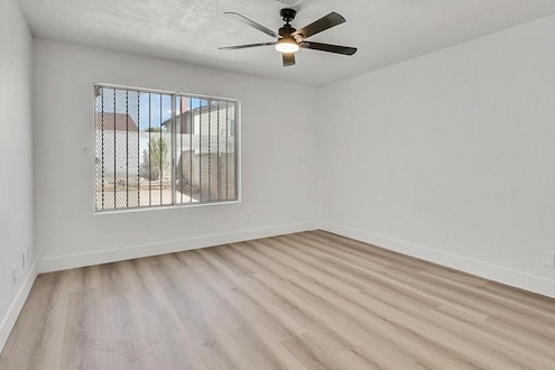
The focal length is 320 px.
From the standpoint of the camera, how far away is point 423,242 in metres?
4.15

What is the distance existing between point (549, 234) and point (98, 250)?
4.95 meters

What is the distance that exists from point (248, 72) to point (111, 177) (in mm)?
2437

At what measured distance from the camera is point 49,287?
3501 mm

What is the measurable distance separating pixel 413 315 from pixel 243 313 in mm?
1410

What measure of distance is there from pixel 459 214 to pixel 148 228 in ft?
13.0

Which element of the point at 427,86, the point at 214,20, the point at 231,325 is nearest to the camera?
the point at 231,325

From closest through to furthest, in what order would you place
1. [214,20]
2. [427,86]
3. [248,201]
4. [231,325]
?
1. [231,325]
2. [214,20]
3. [427,86]
4. [248,201]

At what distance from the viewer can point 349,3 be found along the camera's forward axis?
2.72 meters

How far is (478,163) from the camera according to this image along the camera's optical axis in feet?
11.4

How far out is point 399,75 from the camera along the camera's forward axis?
4346 mm

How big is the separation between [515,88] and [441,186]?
135cm

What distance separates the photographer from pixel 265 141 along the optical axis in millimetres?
5396

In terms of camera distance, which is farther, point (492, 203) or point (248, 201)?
point (248, 201)

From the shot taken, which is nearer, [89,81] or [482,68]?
[482,68]

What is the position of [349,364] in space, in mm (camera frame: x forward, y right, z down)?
(2085, 460, 1125)

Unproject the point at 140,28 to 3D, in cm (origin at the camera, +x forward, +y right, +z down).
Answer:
(339, -141, -163)

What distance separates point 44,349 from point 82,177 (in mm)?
2218

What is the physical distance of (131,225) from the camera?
443 centimetres

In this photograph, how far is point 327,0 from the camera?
2653 millimetres

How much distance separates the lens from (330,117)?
5.65m

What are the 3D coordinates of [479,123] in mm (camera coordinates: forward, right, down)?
(3442, 2272, -689)

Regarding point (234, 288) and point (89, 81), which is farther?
point (89, 81)
